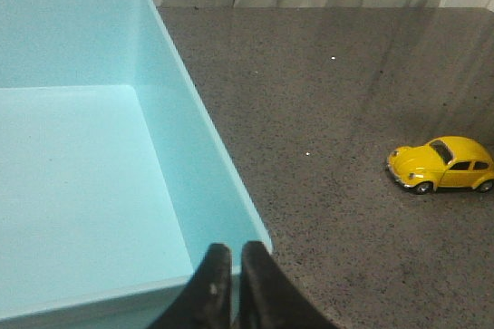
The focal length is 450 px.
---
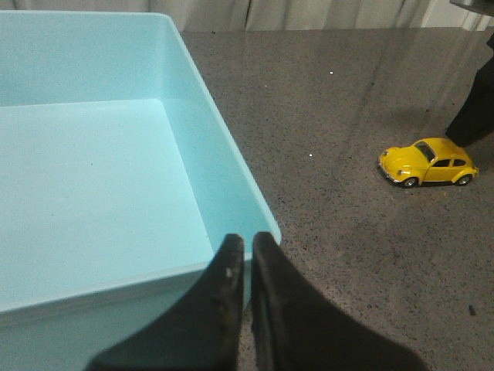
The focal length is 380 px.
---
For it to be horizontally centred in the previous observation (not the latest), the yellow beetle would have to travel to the left.
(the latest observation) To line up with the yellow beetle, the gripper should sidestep right.
